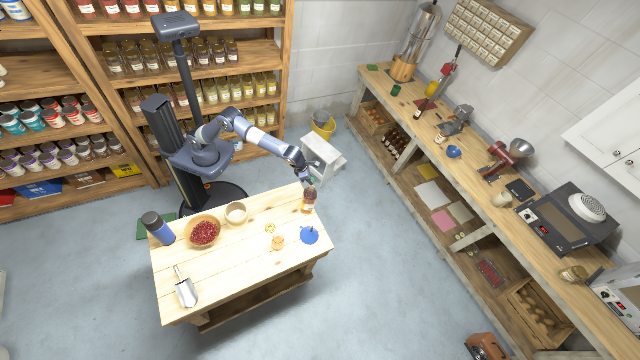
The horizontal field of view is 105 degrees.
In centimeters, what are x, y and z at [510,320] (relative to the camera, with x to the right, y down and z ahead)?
(158.2, 116.7, 205.7)

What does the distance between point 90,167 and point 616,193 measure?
148.12 inches

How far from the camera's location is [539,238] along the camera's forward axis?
175.8 cm

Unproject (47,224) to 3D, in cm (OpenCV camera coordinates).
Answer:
(-225.2, 36.8, 204.6)

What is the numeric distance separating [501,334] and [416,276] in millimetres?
762

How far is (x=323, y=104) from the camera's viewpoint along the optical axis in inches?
122.69

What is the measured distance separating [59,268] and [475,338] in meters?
3.304

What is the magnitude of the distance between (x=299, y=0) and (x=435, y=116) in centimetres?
157.2

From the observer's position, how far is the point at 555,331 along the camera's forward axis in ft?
6.667

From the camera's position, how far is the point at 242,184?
258.5cm

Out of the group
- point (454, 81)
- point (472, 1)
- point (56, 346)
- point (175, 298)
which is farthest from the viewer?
point (454, 81)

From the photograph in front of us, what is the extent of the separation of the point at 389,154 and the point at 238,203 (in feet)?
6.619

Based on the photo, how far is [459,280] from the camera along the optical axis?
7.911 feet

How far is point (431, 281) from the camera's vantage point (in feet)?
7.728

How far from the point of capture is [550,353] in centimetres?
183.6

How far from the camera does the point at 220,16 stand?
5.028 ft

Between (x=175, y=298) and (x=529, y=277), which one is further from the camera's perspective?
(x=529, y=277)

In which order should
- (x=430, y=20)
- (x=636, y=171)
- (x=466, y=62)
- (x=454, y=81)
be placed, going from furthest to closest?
(x=454, y=81) > (x=466, y=62) > (x=430, y=20) > (x=636, y=171)

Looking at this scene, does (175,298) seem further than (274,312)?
No

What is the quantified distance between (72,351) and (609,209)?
3.775 meters

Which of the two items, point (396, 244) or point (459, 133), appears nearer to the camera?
point (459, 133)

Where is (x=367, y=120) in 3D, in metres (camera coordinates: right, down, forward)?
(0.578, -0.725, 3.016)

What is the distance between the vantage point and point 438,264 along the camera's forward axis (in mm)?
2468
